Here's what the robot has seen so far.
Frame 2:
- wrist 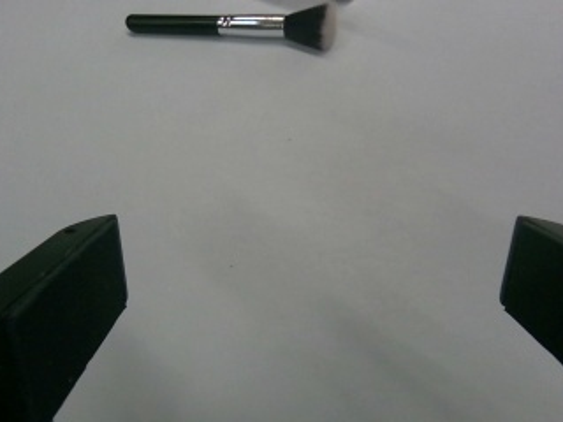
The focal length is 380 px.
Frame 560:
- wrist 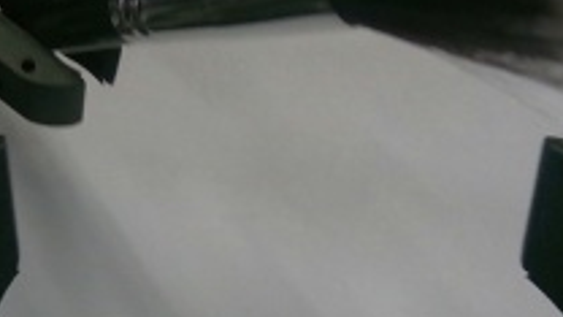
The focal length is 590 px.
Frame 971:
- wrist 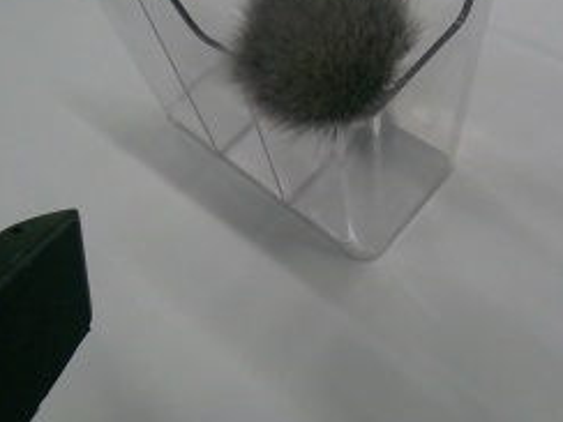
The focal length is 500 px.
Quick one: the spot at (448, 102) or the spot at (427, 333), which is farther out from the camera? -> I think the spot at (427, 333).
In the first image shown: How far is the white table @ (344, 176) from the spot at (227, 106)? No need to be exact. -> roughly 9cm
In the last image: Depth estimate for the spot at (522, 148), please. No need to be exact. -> 20cm.
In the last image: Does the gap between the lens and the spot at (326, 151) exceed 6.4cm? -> yes
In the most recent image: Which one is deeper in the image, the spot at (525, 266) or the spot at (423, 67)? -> The farther one is the spot at (525, 266).
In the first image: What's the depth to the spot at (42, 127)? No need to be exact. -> About 24cm.
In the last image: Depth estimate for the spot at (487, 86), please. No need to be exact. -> Looks like 22cm.
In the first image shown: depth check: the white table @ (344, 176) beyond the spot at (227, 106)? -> no
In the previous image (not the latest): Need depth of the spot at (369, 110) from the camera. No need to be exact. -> Its depth is about 24cm.
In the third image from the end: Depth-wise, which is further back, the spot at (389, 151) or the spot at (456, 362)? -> My answer is the spot at (389, 151).
